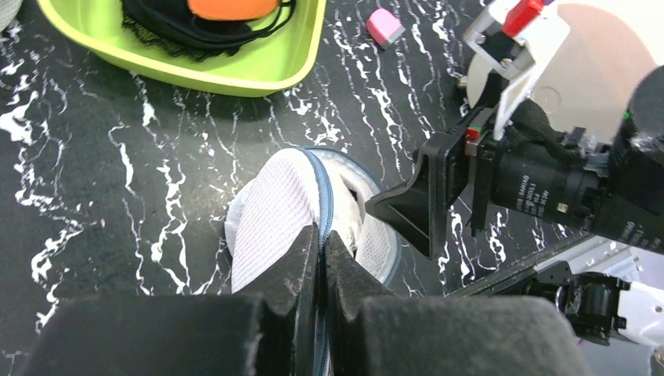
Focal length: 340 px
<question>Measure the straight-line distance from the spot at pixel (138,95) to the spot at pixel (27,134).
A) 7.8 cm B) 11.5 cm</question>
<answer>B)</answer>
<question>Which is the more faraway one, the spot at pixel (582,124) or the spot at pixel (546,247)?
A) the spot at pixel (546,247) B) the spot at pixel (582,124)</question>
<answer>A)</answer>
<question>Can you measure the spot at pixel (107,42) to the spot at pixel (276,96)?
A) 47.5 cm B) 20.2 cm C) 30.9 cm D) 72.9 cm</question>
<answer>B)</answer>
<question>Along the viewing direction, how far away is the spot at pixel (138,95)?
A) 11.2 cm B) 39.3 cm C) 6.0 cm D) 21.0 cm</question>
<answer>B)</answer>
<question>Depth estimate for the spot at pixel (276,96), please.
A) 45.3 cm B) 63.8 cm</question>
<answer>A)</answer>
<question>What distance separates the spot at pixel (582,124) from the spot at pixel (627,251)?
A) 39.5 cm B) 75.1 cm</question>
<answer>A)</answer>
